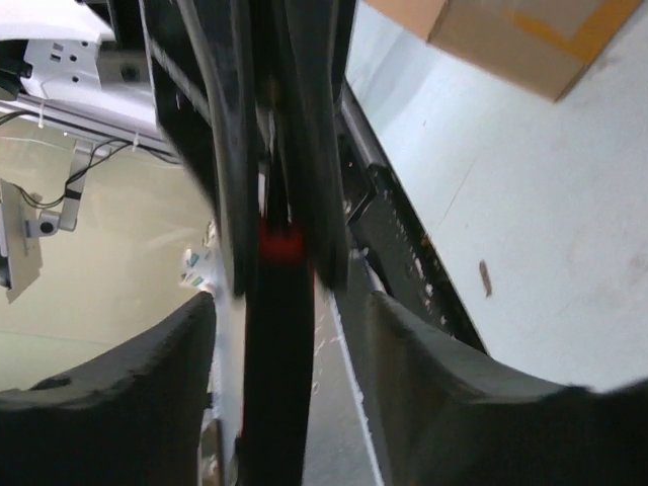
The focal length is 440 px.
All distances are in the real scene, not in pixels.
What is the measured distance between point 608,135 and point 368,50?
1.163 feet

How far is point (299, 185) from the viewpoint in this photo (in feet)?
0.27

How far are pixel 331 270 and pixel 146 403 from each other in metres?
0.04

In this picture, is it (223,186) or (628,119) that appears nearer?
(223,186)

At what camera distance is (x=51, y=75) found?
375mm

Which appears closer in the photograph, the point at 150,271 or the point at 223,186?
the point at 223,186

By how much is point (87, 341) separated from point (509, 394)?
1.73m

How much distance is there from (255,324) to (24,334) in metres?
1.72

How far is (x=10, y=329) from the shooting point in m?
1.41

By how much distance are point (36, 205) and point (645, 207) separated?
36.71 inches

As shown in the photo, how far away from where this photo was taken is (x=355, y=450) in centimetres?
39.9

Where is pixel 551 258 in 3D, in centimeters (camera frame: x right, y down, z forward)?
(14.3, 1.0, 28.6)

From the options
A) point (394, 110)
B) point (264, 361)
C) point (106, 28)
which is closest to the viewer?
point (264, 361)

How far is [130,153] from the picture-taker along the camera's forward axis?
0.79 m

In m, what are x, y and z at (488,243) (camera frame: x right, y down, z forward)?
(0.120, 0.000, 0.330)

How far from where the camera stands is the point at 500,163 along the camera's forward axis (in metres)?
0.34

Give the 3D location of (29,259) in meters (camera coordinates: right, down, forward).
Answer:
(-0.552, 0.031, 0.772)

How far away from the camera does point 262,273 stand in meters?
0.09

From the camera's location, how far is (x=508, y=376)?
0.265ft

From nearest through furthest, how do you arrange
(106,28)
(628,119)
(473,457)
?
(473,457), (106,28), (628,119)

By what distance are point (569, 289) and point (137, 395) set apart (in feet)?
0.87

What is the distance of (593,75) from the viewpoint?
0.29 metres

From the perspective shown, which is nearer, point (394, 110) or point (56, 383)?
point (56, 383)
